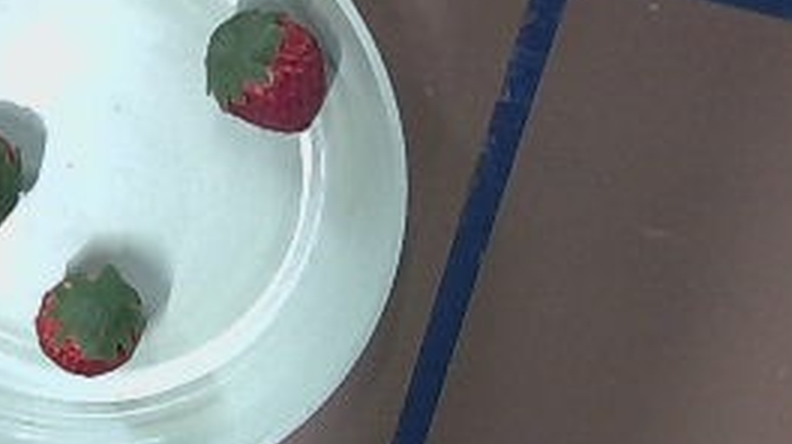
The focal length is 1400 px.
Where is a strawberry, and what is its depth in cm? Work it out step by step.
Pixel: (262, 55)
Endpoints: (208, 70), (325, 70)
Size in the image = 325 - 208 = 117 px
True size ≈ 3.1 cm
Depth = focal length * true size / size in the image = 1400 * 3.1 / 117 = 37.1 cm
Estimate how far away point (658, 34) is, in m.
0.39
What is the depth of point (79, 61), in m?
0.40
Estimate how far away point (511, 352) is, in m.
0.42
